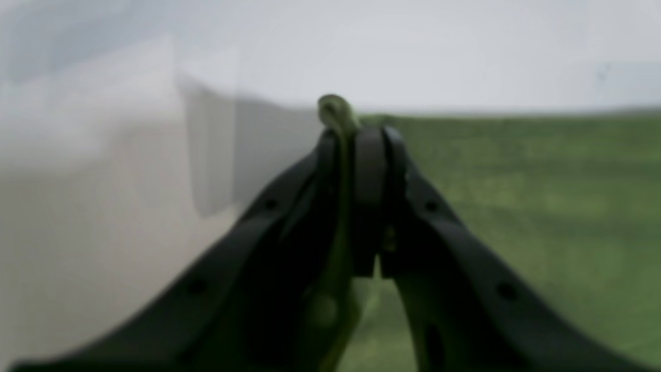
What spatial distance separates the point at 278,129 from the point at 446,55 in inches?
3.20

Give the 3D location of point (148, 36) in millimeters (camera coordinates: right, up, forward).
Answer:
(-64, 53, 126)

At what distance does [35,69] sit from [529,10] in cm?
20.3

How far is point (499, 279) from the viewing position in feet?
0.21

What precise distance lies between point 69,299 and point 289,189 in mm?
79

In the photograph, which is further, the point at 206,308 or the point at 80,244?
the point at 80,244

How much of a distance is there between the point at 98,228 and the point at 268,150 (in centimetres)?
5.9

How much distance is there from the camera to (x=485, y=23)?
6.16 inches

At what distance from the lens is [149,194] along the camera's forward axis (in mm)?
119

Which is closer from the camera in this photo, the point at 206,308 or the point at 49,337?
the point at 206,308

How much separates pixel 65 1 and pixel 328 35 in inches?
3.60

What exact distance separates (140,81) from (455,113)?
119 mm

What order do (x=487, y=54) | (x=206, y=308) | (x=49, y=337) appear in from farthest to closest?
1. (x=487, y=54)
2. (x=49, y=337)
3. (x=206, y=308)

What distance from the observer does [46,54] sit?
4.69 inches

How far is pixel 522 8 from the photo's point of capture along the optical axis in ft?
0.53

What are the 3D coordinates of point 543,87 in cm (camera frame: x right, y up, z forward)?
(9.8, 4.5, 15.4)

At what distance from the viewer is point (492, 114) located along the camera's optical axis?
146mm

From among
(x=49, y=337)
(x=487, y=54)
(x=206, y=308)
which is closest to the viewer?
(x=206, y=308)

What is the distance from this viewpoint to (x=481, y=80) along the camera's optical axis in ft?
0.49

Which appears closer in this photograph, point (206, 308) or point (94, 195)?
point (206, 308)

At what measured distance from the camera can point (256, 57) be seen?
0.13 m

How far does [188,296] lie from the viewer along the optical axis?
6.2 cm

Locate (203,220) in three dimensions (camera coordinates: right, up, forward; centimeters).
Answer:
(-4.2, -1.1, 12.1)
